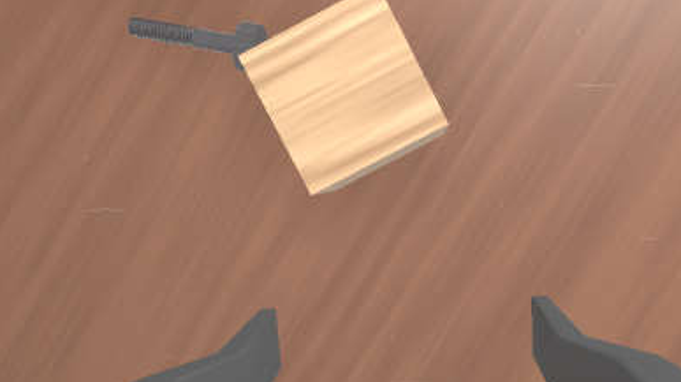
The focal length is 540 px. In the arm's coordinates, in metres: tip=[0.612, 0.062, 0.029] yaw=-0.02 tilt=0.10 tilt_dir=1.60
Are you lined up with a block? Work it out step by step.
Block: at (345, 92)
Going straight down, the gripper lands at: (411, 271)
Error right in the picture ≈ -0.018 m
Error up in the picture ≈ 0.070 m
Picture right, in the arm's axes = (cos(yaw), sin(yaw)) = (cos(-0.02), sin(-0.02)) = (1.000, -0.020)
Picture up, in the arm's axes = (-sin(yaw), cos(yaw)) = (0.020, 1.000)
Move = error right × picture right + error up × picture up = -0.018 × (1.000, -0.020) + 0.070 × (0.020, 1.000) = (-0.017, 0.070) m
Goal = tip + move = (0.612, 0.062) + (-0.017, 0.070) = (0.595, 0.132) m
Distance to move = √((-0.017)² + 0.070²) = 0.072 m
Lined up (within 0.02 m)? 0.072 ≥ 0.02, so no
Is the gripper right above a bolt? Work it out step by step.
Bolt: at (199, 37)
Going straight down, the gripper lands at: (411, 271)
Error right in the picture ≈ -0.080 m
Error up in the picture ≈ 0.099 m
Picture right, in the arm's axes = (cos(yaw), sin(yaw)) = (cos(-0.02), sin(-0.02)) = (1.000, -0.020)
Picture up, in the arm's axes = (-sin(yaw), cos(yaw)) = (0.020, 1.000)
Move = error right × picture right + error up × picture up = -0.080 × (1.000, -0.020) + 0.099 × (0.020, 1.000) = (-0.078, 0.101) m
Goal = tip + move = (0.612, 0.062) + (-0.078, 0.101) = (0.534, 0.163) m
Distance to move = √((-0.078)² + 0.101²) = 0.128 m
Lined up (within 0.02 m)? 0.128 ≥ 0.02, so no
